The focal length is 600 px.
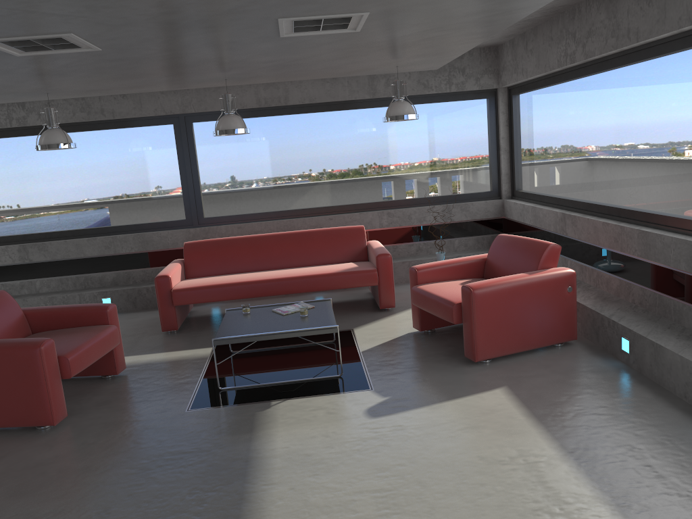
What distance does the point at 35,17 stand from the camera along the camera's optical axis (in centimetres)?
314

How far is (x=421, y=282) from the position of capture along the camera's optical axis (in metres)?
5.71

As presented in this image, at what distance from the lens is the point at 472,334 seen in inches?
191

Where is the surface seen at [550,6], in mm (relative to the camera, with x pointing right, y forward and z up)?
(1936, 5675, 2396)

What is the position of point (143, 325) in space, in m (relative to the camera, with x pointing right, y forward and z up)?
(-2.38, 7.04, -0.77)

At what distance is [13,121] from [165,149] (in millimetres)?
1876

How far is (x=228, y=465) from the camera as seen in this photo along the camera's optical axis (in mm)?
3651

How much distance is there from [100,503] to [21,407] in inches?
54.7

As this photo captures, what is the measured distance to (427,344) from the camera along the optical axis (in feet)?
18.1

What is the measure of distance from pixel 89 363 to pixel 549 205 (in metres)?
5.20

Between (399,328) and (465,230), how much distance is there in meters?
2.72

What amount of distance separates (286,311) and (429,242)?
3.42m

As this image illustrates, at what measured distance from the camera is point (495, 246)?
5818 mm

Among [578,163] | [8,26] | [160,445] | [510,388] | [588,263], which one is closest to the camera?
[8,26]

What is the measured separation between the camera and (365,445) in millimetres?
3756

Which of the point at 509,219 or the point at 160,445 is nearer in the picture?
the point at 160,445

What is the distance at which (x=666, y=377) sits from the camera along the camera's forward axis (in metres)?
4.16

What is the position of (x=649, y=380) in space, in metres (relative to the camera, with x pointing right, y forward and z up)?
(2.20, 4.33, -0.88)

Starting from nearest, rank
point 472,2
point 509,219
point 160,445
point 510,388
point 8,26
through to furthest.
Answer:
point 8,26, point 472,2, point 160,445, point 510,388, point 509,219

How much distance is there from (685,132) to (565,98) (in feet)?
6.92

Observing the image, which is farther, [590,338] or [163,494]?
[590,338]

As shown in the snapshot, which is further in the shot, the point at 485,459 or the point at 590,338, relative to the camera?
the point at 590,338

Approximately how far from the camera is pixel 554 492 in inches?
122
